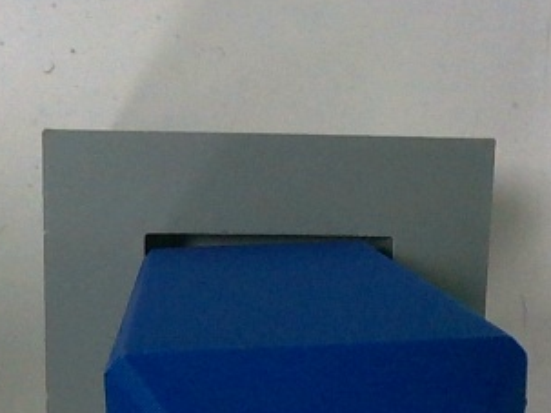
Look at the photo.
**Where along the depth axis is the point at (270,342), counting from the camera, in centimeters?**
7.5 centimeters

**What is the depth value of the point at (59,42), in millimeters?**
214 millimeters

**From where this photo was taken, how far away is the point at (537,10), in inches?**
9.0 inches

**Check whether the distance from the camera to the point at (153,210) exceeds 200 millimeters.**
No

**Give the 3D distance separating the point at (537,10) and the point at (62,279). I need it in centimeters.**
16.6 centimeters

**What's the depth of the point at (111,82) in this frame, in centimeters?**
21.6 centimeters

